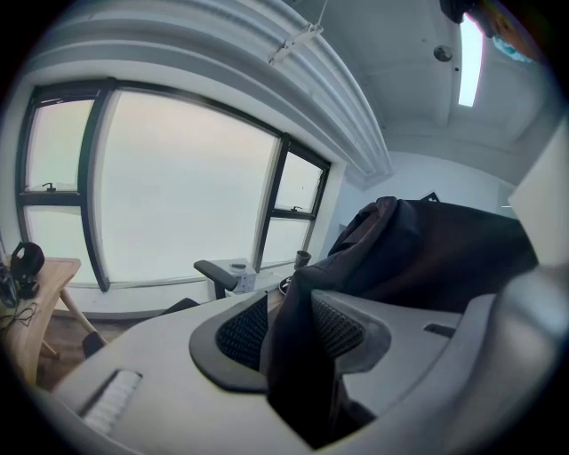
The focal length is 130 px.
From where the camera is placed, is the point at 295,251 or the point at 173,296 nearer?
the point at 173,296

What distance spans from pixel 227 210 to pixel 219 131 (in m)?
0.715

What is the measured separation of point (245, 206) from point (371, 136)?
5.046 feet

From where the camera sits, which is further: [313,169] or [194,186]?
[313,169]

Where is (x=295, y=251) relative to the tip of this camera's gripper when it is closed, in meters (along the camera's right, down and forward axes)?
(0.145, 0.347, 1.998)

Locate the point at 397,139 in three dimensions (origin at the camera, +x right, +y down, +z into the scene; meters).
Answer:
(2.118, -1.668, 1.831)

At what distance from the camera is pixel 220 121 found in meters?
0.893

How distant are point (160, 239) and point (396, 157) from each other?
11.596 ft

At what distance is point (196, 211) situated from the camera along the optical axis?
104.1 cm

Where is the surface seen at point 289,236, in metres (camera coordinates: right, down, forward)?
(0.048, 0.142, 1.890)

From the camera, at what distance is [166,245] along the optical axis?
0.939 m

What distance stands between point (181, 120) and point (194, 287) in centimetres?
148.0

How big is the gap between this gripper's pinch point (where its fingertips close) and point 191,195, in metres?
1.215

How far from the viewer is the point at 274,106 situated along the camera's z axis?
83.7 cm

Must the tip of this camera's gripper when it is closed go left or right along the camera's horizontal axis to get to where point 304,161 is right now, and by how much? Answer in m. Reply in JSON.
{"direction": "right", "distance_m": 0.226}

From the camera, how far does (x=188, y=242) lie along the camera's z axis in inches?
41.82

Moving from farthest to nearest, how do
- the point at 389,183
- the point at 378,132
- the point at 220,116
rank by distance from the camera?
1. the point at 389,183
2. the point at 378,132
3. the point at 220,116

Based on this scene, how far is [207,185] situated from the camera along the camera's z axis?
3.383 ft

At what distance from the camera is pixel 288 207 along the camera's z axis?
5.538ft

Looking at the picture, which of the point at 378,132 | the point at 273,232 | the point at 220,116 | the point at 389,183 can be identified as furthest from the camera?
the point at 389,183

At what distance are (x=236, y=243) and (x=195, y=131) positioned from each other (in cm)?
112.4

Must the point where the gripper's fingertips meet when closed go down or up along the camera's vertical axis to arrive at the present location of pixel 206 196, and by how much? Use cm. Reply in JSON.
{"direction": "up", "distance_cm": 31.5}

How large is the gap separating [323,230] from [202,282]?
1.678 m

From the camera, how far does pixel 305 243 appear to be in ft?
6.925

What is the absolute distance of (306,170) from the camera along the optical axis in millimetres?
1666

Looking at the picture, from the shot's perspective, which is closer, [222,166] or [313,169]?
[222,166]

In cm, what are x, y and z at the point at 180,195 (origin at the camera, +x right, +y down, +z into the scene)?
(-85.2, -25.9, 91.4)
